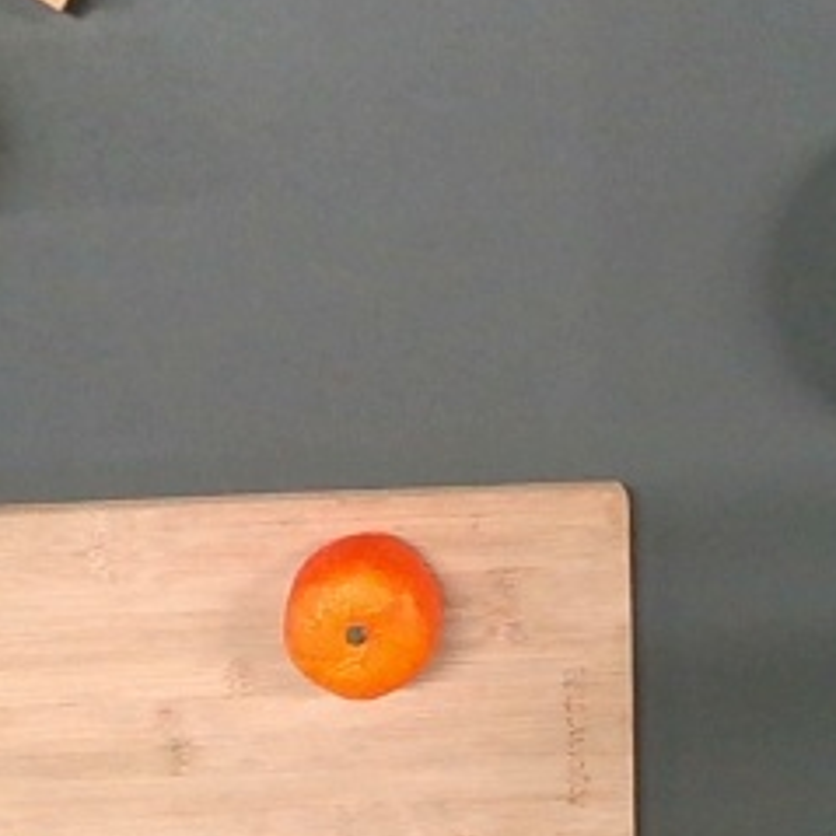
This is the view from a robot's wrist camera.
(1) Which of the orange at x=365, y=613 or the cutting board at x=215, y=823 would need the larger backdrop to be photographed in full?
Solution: the cutting board
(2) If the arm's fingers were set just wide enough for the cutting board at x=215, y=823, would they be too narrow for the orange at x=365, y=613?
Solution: no
